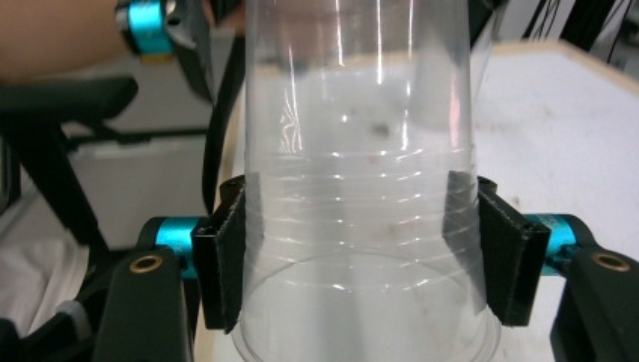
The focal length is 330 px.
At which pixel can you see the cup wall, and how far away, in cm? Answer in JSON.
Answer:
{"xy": [362, 219], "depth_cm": 7.6}

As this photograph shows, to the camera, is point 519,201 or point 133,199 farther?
point 133,199

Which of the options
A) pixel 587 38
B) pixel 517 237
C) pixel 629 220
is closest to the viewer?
pixel 517 237

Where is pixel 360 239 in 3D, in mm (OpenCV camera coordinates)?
(10, 13, 75)

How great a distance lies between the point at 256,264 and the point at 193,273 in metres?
0.01

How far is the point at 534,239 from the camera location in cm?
6.8

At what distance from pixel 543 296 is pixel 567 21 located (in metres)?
1.37

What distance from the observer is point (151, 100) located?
178.9 cm

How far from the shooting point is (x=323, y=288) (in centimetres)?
7.5

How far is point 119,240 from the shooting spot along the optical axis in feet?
3.51

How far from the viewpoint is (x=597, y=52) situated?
1277 mm

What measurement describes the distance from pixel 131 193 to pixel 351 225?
1364 mm

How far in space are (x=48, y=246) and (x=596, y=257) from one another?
520mm

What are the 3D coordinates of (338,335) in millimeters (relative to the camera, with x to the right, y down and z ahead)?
(4, 35, 74)

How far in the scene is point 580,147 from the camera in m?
0.34

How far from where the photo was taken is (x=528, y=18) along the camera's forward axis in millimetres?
1104

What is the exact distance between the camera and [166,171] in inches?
52.21

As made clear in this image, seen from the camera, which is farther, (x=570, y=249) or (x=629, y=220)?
(x=629, y=220)
